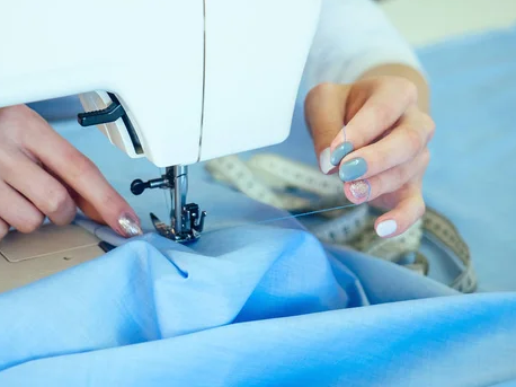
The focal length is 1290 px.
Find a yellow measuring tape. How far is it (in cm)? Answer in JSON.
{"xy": [340, 212], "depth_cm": 90.5}
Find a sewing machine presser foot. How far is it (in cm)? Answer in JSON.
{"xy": [180, 209], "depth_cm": 80.9}
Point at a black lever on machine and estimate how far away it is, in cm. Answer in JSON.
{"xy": [103, 114], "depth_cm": 75.2}
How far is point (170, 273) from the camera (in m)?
0.755
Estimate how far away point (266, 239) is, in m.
0.801
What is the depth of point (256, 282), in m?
0.770
